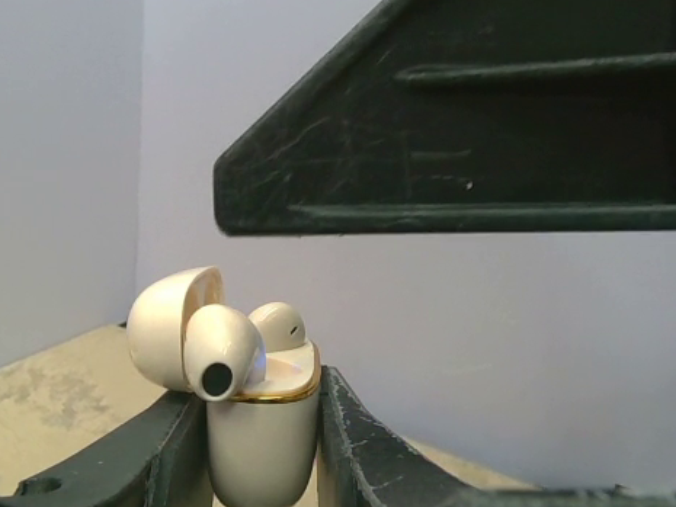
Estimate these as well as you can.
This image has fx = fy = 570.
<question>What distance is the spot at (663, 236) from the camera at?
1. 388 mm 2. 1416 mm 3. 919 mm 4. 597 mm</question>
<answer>4. 597 mm</answer>
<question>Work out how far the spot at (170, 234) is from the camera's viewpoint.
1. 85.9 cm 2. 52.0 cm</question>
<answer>1. 85.9 cm</answer>
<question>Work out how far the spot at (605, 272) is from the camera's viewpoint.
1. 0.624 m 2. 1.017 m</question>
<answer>1. 0.624 m</answer>
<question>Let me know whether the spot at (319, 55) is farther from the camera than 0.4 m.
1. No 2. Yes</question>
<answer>2. Yes</answer>
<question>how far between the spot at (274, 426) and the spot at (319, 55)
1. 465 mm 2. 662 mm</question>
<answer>2. 662 mm</answer>
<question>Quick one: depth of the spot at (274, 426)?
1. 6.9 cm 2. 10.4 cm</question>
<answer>2. 10.4 cm</answer>
